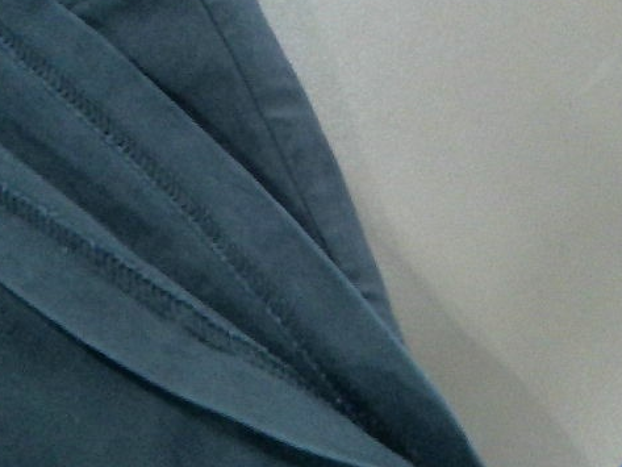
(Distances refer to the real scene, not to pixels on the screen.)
Find the distance between the spot at (245,7) and the spot at (62,309). Reply in plain English.
It's about 9.7 cm.
Let me know the depth of the spot at (357,186). Reply in plain English.
Around 17.2 cm.
Depth reading at the spot at (245,7)? Reply in plain English.
The spot at (245,7) sits about 16.9 cm away.
Depth of the spot at (551,416) from the viewer? Reply in plain English.
Maybe 16.7 cm.
So how far is the spot at (286,100) from the spot at (9,149)? Reply in plain English.
~7.8 cm
What's the range from the camera to the spot at (529,209)? Reply in plain English.
About 17.2 cm from the camera.
